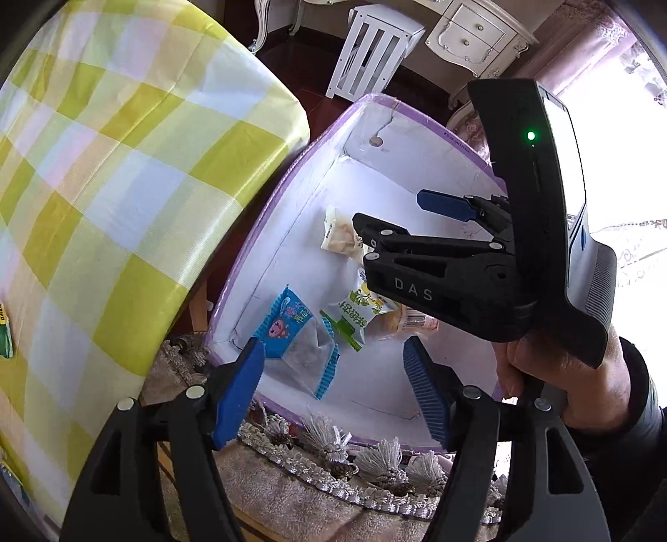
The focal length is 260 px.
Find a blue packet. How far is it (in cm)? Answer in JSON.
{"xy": [297, 337], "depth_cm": 22.0}
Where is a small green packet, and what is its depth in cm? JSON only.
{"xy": [348, 317], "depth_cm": 25.5}
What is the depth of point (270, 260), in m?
0.264
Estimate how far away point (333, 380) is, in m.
0.257
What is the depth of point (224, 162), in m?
0.138
